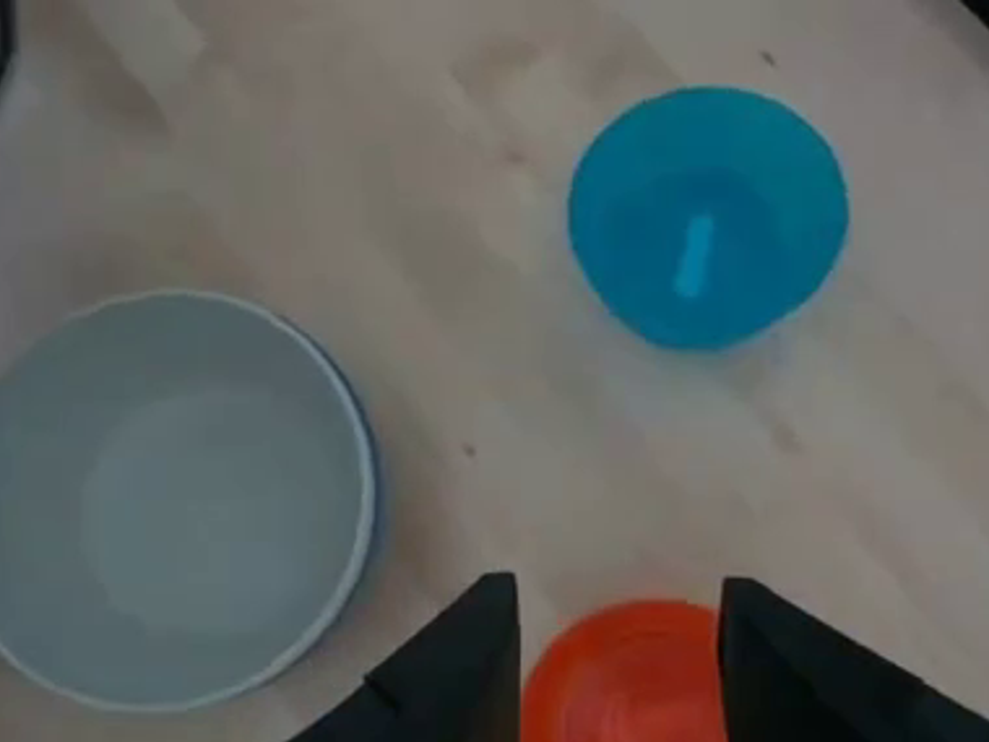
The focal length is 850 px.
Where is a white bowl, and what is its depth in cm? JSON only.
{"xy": [170, 469], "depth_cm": 40.5}
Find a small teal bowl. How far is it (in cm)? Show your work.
Pixel: (709, 206)
Edges: (590, 283), (823, 143)
Apparent span = √((823 − 590)² + (283 − 143)²) = 272 px
Real span ≈ 12.4 cm
Distance from the camera = focal length × real span / apparent span = 850 × 12.4 / 272 = 38.8 cm
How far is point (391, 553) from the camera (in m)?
0.407
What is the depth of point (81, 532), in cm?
37.9
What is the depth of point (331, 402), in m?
0.385
